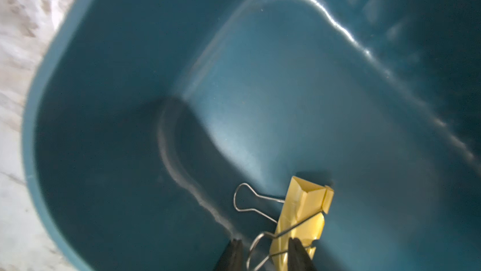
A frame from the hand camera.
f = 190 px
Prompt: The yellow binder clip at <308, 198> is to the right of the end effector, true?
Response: Yep.

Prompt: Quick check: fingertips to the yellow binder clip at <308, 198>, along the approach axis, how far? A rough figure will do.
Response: About 1 inch.

